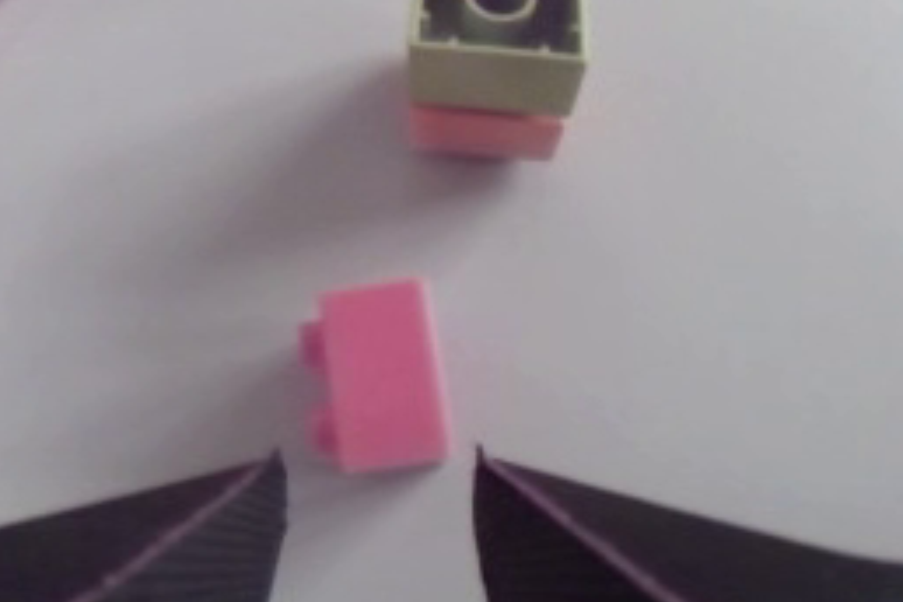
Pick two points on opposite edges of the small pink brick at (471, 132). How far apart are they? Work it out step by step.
Actual span ≈ 3.0 cm
Edge pixels: (412, 128), (559, 140)
Apparent span = √((559 - 412)² + (140 - 128)²) = 147 px
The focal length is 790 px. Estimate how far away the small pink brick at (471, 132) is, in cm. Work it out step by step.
Distance = focal length · actual span / apparent span = 790 · 3.0 / 147 = 16.1 cm
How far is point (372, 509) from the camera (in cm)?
15.8
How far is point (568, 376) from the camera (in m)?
0.163
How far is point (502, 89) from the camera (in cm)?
14.3
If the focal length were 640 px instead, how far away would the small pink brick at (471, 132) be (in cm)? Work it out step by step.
Distance = focal length · actual span / apparent span = 640 · 3.0 / 147 = 13.1 cm
